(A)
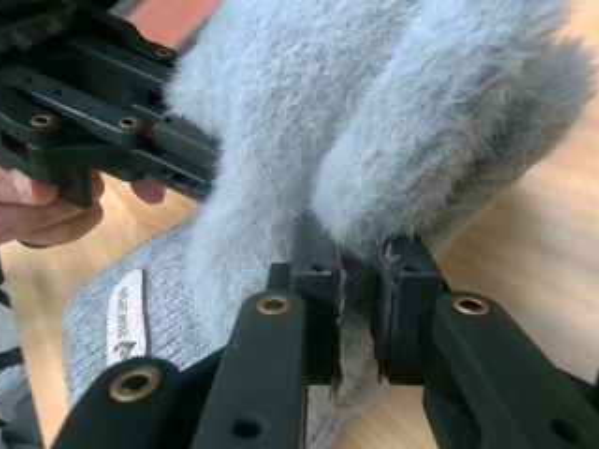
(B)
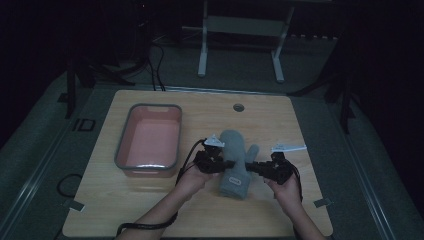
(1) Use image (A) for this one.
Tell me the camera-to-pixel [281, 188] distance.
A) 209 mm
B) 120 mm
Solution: B
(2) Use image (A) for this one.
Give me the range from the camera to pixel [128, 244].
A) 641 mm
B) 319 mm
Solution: B
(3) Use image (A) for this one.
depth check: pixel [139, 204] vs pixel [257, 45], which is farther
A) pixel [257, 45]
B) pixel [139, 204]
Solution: B
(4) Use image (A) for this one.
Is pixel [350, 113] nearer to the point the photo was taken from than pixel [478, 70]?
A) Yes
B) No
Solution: B
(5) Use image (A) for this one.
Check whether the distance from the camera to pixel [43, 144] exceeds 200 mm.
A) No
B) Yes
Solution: A
